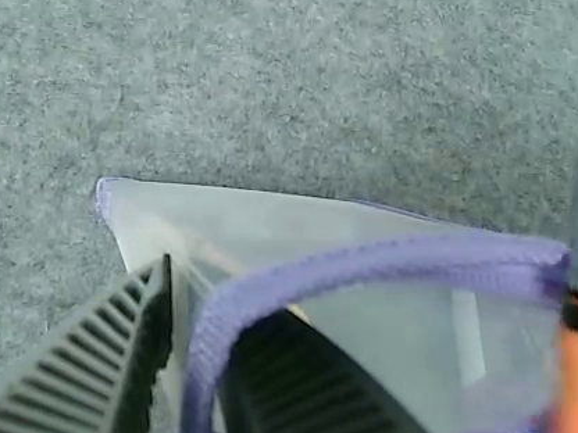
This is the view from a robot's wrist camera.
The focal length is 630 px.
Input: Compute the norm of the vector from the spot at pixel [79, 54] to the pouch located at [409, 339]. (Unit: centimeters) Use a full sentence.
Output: A string stretched from the spot at pixel [79, 54] to the pouch located at [409, 339] would measure 21.7 centimeters.
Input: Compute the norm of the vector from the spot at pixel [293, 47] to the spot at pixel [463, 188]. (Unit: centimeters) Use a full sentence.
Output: A string stretched from the spot at pixel [293, 47] to the spot at pixel [463, 188] would measure 12.0 centimeters.
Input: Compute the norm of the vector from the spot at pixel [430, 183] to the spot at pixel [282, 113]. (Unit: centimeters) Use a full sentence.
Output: A string stretched from the spot at pixel [430, 183] to the spot at pixel [282, 113] would measure 8.9 centimeters.
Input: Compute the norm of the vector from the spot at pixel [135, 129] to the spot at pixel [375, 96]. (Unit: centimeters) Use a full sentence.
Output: A string stretched from the spot at pixel [135, 129] to the spot at pixel [375, 96] would measure 13.5 centimeters.
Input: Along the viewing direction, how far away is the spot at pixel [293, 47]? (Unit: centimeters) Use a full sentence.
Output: The depth of the spot at pixel [293, 47] is 34.3 centimeters.
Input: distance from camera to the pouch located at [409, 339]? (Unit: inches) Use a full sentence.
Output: Along the camera's viewing axis, the pouch located at [409, 339] is 12.7 inches out.
